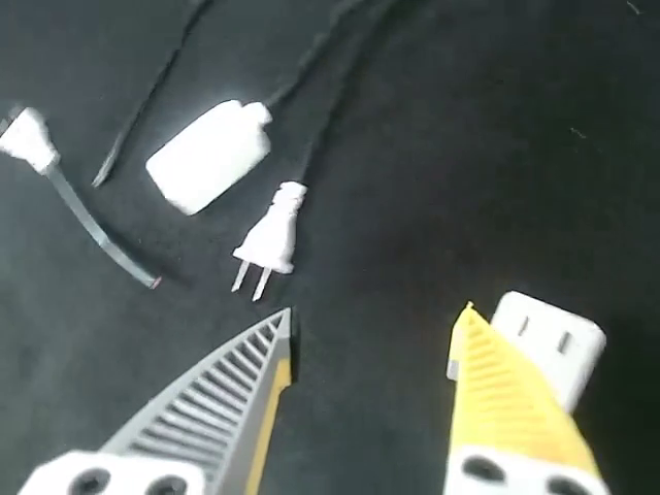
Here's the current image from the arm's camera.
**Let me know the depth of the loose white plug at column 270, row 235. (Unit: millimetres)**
approx. 201 mm

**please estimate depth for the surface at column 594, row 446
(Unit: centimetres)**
approx. 14.6 cm

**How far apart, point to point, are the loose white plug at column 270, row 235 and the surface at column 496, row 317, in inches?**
approx. 3.8 in

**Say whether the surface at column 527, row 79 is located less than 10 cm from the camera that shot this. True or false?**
false

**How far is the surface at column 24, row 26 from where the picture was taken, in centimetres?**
approx. 33.1 cm

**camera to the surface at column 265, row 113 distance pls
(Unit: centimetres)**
approx. 21.7 cm

